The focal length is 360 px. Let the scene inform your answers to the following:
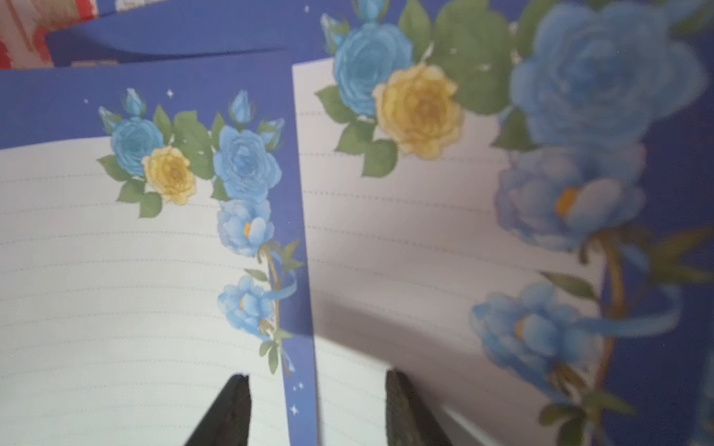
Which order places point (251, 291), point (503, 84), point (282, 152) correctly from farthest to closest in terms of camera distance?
point (251, 291) → point (282, 152) → point (503, 84)

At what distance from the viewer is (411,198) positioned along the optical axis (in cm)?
8.1

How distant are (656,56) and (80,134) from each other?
5.48 inches

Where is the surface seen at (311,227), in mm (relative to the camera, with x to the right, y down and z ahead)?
(-13, 1, 98)

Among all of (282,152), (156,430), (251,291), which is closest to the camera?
(282,152)

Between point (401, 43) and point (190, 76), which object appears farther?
point (190, 76)

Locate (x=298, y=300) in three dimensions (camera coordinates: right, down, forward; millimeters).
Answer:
(-19, 22, 110)

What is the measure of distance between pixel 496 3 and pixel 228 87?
0.215 ft

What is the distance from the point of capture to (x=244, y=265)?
11.4 cm

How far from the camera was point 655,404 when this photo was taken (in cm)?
7.0

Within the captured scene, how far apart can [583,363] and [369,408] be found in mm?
60

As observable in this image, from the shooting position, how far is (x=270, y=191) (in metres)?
0.099

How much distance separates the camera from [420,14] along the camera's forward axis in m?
0.066

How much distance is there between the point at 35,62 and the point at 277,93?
0.280ft

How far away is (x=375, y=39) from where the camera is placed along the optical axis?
71mm

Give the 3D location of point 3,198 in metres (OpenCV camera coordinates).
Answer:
(-0.117, -0.007, 0.106)

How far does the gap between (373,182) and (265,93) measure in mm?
35

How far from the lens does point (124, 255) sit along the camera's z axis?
121 millimetres

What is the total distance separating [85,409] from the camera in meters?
0.139

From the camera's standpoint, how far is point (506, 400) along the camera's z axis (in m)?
0.085

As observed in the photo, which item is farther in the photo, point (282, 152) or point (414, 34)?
point (282, 152)

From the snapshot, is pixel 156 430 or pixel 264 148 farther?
pixel 156 430

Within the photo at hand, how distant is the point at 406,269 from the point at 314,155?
1.36 inches
